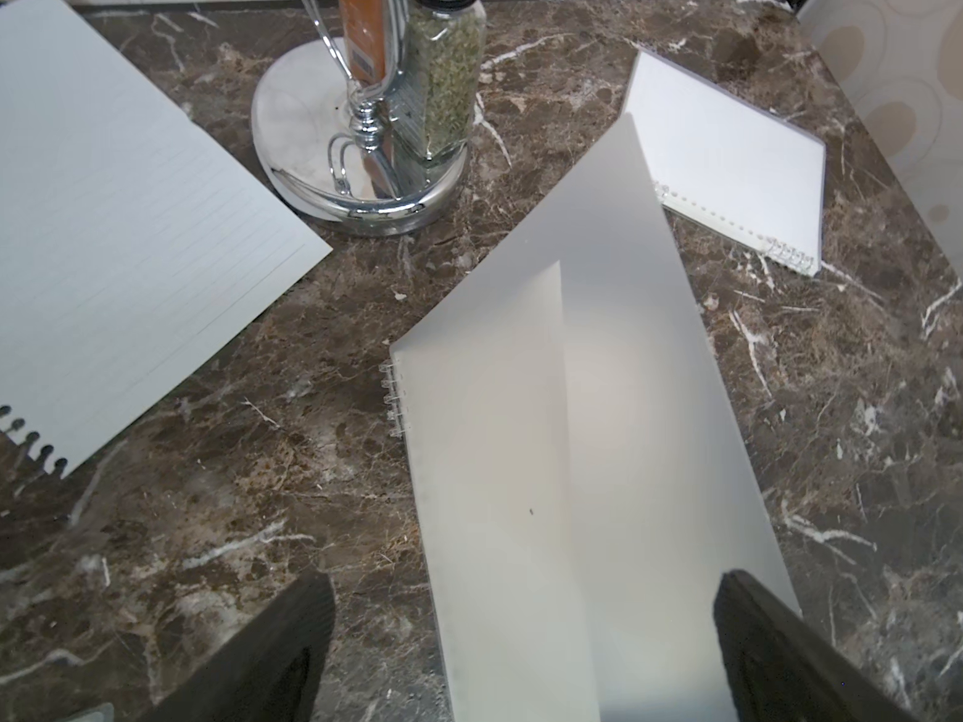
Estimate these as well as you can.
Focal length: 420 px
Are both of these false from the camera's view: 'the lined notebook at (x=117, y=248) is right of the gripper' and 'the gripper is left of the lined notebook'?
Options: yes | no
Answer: yes
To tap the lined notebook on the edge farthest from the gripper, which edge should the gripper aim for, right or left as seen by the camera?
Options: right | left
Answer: left
